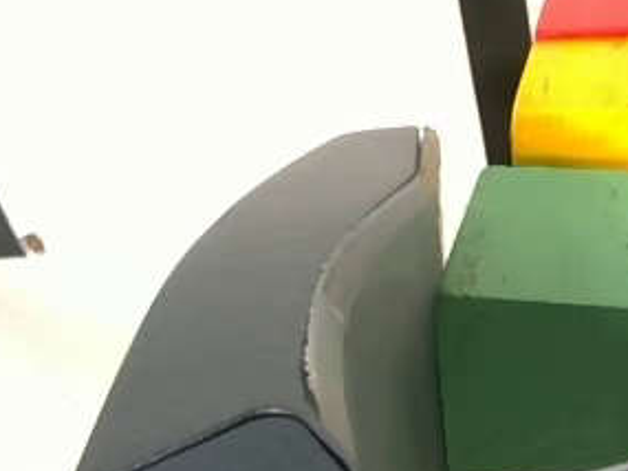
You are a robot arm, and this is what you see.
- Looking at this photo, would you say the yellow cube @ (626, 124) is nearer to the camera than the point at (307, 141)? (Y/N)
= Y
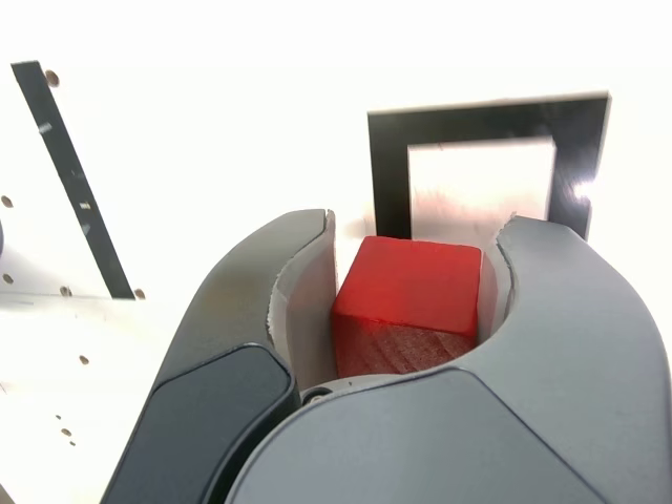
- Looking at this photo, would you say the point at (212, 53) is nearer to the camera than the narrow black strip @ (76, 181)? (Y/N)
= Y
